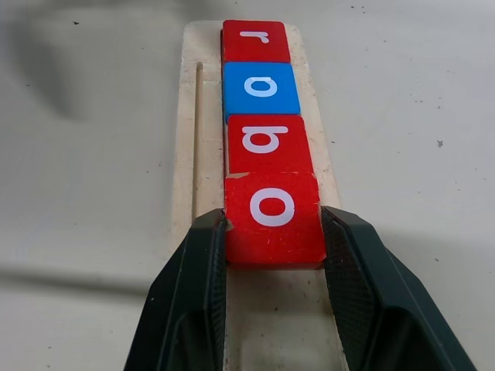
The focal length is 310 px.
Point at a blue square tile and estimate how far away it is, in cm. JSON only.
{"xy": [257, 88], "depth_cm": 12.5}
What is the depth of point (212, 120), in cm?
13.3
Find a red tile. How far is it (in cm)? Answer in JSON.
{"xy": [250, 40], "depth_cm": 14.1}
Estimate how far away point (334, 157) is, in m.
0.132
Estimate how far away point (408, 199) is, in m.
0.123
